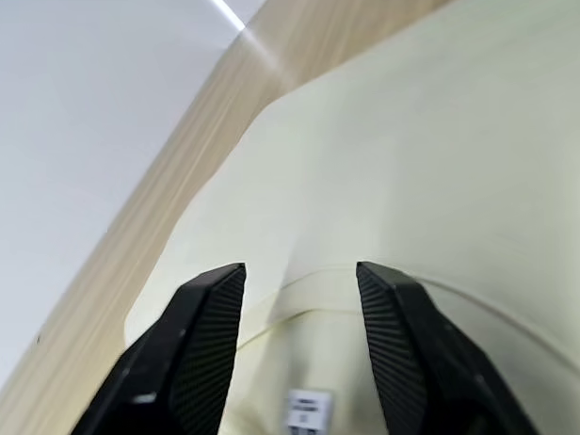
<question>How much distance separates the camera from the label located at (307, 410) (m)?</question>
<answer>about 0.10 m</answer>
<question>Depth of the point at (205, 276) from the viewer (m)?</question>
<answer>about 0.08 m</answer>
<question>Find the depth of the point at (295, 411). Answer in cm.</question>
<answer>about 10 cm</answer>
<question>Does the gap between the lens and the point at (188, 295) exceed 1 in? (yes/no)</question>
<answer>yes</answer>
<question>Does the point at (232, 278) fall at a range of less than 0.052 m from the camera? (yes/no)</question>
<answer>no</answer>
